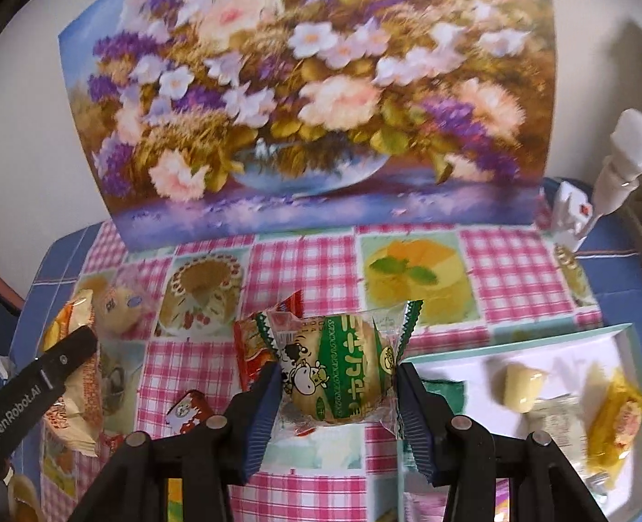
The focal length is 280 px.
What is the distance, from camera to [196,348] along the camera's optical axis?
27.0 centimetres

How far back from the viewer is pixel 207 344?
27.2 cm

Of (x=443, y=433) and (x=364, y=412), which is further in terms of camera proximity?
(x=364, y=412)

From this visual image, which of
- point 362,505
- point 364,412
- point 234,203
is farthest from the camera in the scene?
point 234,203

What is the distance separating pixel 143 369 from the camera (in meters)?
0.264

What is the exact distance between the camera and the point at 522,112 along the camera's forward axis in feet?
0.707

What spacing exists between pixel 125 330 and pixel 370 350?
32.2 centimetres

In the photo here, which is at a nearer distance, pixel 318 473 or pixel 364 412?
pixel 364 412

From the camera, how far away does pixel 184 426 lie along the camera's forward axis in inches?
7.80

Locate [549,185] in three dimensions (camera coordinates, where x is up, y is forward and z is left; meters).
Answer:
(0.136, 0.339, -0.366)

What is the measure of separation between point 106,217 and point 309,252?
477 mm

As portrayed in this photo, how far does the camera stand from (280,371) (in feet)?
0.364

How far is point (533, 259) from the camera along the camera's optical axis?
268mm

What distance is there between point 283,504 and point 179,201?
1.159 ft

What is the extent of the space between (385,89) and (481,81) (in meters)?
0.100

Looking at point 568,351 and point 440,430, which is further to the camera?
point 568,351

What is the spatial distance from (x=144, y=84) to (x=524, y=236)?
19.35 inches

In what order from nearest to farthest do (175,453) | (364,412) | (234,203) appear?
1. (175,453)
2. (364,412)
3. (234,203)

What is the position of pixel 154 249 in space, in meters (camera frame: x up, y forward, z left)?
(0.024, 0.379, 0.254)

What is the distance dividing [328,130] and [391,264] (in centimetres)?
15.5

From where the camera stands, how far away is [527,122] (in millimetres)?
221

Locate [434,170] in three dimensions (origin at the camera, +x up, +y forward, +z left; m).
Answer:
(0.101, 0.278, -0.120)

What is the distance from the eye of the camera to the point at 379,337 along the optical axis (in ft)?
0.372
